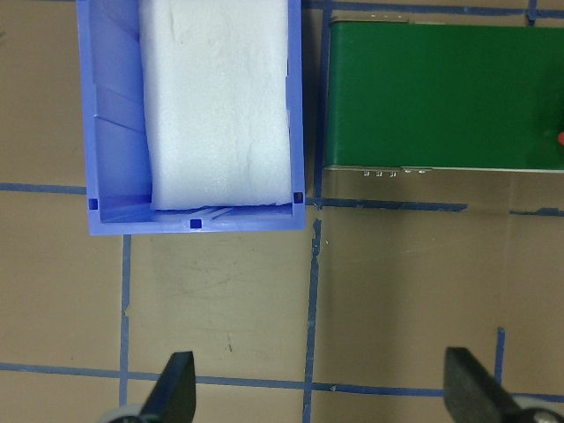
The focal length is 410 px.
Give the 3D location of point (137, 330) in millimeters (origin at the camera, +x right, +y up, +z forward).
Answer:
(-191, -152, 530)

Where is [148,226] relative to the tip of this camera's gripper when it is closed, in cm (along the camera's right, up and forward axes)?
(-13.7, 4.6, 21.6)

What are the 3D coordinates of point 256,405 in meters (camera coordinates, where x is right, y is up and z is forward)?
(-0.036, -0.251, 0.532)

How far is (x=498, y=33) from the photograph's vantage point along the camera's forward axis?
42.2cm

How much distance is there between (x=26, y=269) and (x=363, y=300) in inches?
17.17

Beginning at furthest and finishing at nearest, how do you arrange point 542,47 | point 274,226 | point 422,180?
point 422,180, point 542,47, point 274,226

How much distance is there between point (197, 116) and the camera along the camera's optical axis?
475mm

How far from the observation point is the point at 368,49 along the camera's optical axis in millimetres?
426

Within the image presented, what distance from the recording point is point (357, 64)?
0.427 metres

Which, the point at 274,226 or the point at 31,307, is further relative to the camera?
the point at 31,307

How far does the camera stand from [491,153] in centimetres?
42.9

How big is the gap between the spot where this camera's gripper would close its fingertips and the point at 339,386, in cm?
40.7

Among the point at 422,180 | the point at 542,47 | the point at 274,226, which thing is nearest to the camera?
the point at 274,226

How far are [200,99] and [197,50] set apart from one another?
55 mm

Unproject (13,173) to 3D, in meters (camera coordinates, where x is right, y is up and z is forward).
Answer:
(-0.346, 0.051, 0.521)

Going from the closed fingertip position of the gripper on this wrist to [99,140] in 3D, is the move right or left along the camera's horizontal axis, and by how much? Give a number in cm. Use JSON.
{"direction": "left", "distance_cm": 18.5}

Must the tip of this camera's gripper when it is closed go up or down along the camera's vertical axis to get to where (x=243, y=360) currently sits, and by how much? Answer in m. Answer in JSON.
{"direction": "down", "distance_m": 0.134}

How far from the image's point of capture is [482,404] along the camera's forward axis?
116 mm

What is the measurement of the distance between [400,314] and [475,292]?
0.098 m

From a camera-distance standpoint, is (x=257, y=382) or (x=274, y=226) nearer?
(x=274, y=226)

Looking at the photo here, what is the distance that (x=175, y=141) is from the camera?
47.7cm

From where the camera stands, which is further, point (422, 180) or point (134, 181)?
point (422, 180)

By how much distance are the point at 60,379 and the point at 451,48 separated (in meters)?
0.622

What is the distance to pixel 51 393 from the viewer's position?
21.23 inches

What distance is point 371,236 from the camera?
51.3 centimetres

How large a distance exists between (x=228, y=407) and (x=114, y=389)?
0.153 meters

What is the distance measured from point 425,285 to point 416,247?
50 mm
